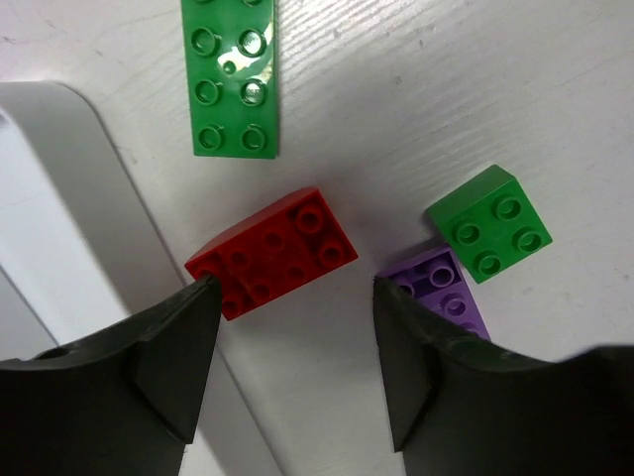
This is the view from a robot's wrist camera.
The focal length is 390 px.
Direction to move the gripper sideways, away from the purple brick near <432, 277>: left.
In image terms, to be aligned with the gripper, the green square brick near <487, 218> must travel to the left.
